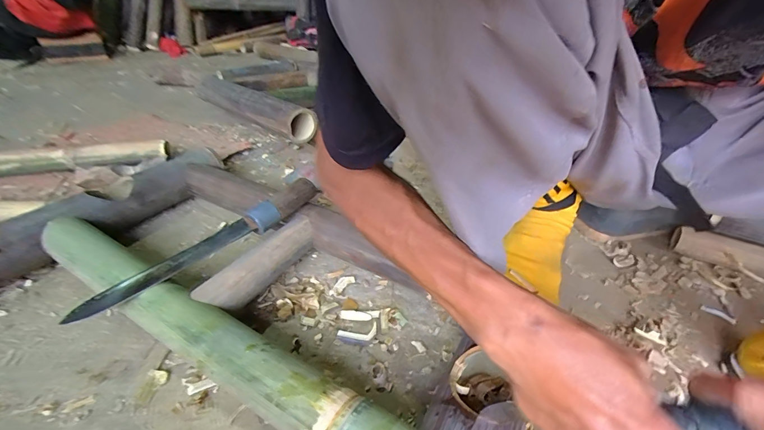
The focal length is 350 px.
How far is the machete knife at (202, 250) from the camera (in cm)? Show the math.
Edge pixels: (69, 323), (314, 182)
True size across the view ~ 37.3 cm
Size in the image = sqrt((314 - 69)**2 + (323 - 182)**2) = 283 px
Distance = focal length * true size / size in the image = 350 * 37.3 / 283 = 46.1 cm
